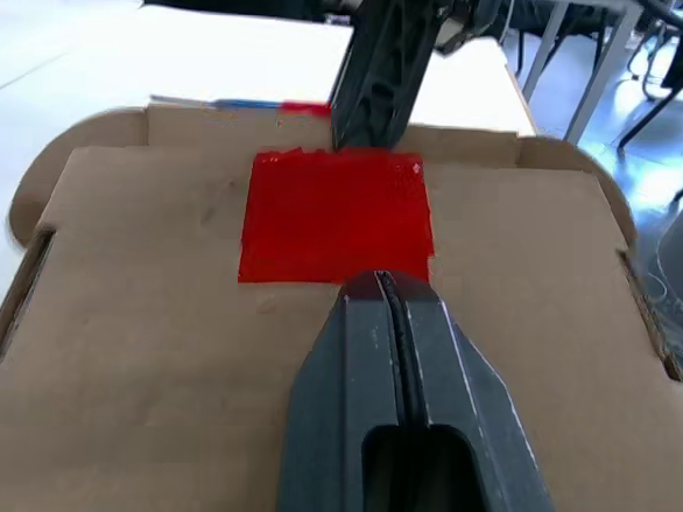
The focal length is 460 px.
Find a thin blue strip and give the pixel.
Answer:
[227,104]

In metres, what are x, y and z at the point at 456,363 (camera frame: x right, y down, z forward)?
(0.016, 0.015, 0.065)

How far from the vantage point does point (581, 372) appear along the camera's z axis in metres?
0.101

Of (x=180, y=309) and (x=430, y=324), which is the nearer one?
(x=430, y=324)

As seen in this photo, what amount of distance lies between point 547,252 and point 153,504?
4.19 inches

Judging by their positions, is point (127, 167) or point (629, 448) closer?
point (629, 448)

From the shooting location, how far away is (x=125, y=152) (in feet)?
0.442

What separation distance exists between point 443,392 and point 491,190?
88 millimetres

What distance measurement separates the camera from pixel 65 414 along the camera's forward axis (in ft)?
0.287

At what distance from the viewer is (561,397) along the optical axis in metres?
0.097

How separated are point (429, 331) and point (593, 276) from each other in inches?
2.85

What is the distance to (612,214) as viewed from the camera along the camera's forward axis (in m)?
0.134

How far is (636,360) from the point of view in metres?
0.104

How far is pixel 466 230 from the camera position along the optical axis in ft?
0.408

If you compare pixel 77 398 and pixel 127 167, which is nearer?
pixel 77 398

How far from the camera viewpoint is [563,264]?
0.120m

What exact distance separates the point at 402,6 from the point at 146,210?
0.333ft

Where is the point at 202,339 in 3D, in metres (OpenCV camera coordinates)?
(-0.029, 0.018, 0.098)
